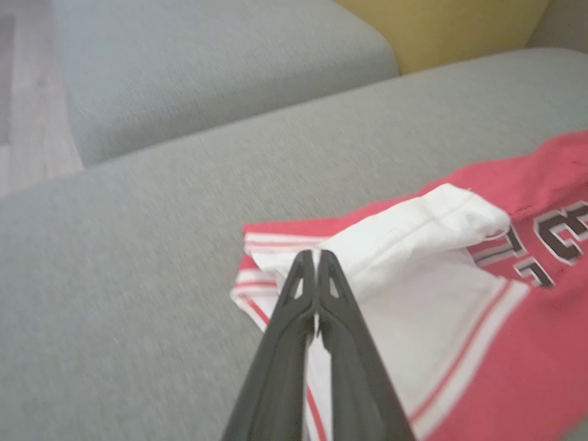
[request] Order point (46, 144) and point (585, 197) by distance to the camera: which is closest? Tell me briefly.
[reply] Of point (46, 144) and point (585, 197), the shallower in depth is point (585, 197).
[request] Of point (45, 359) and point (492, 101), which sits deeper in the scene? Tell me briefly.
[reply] Seen from the camera, of point (45, 359) and point (492, 101) the further one is point (492, 101).
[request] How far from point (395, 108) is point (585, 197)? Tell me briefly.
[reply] Point (585, 197) and point (395, 108) are 20.0 cm apart.
